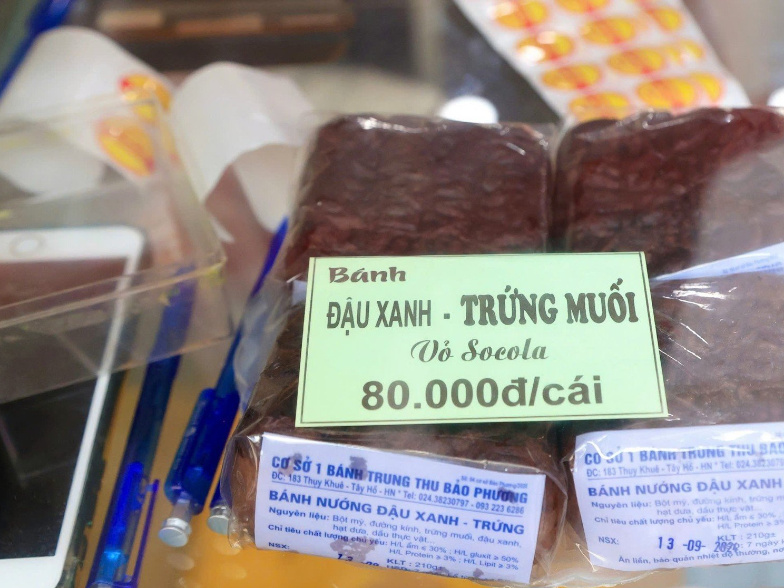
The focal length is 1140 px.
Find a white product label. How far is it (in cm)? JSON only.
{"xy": [396, 510], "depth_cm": 27.4}
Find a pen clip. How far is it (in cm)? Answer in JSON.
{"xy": [133, 578], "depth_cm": 30.3}
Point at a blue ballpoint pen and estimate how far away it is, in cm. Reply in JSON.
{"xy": [135, 479], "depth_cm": 31.5}
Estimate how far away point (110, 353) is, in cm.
33.2
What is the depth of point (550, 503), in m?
0.276
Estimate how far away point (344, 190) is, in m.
0.321
